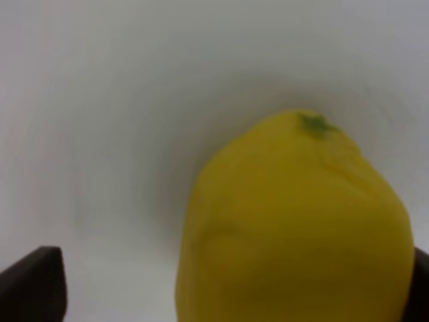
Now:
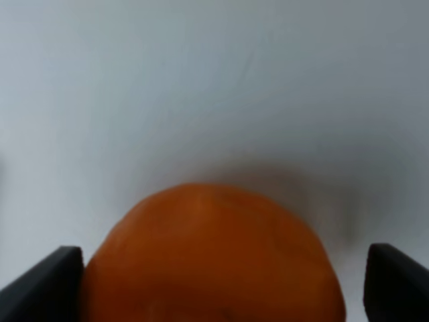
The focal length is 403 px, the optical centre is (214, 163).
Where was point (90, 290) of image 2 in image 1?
on the gripper
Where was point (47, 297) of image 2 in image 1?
on the gripper
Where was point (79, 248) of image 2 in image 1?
on the gripper
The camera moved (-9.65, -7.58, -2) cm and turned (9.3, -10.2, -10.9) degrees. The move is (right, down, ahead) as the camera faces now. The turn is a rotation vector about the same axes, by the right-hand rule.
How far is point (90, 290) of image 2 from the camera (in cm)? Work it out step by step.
Match in image 1: it moves with the camera, so can't triangulate
Estimated depth ≈ 9.9 cm
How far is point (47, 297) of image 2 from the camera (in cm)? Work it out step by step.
Match in image 1: it moves with the camera, so can't triangulate
Estimated depth ≈ 9.2 cm
